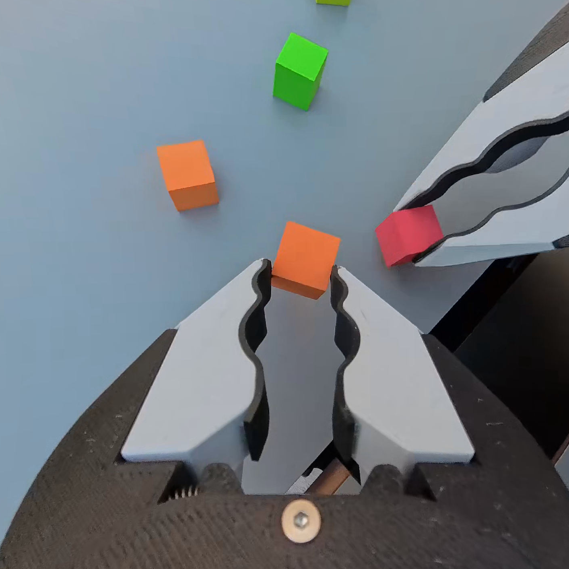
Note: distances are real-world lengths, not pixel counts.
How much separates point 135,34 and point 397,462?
0.278 metres

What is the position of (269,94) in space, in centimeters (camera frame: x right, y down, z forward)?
(-0.9, -12.6, 22.5)

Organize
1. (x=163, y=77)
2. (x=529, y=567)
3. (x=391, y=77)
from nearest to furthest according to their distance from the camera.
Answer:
1. (x=529, y=567)
2. (x=163, y=77)
3. (x=391, y=77)

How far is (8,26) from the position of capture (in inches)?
8.43

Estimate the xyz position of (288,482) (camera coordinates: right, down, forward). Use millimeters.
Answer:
(3, 110, 173)

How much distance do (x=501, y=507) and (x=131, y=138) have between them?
0.238 meters

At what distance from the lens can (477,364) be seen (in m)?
0.199

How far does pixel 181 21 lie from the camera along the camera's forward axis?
229 millimetres

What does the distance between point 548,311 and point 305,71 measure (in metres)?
0.226

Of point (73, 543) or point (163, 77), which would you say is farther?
point (163, 77)

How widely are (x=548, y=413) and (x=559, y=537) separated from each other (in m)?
0.203

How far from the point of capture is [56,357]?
0.177m

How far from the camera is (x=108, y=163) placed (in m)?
0.203

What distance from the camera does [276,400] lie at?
0.599 ft

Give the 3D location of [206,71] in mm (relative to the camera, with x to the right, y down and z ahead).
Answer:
(-49, -138, 223)

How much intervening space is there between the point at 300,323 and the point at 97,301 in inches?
4.45

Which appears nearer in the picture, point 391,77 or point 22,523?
point 22,523

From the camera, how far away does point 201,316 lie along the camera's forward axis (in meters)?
0.104

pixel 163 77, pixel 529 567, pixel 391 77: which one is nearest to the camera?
pixel 529 567

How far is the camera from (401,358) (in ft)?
0.272

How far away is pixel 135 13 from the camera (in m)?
0.226

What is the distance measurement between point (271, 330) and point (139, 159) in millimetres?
130
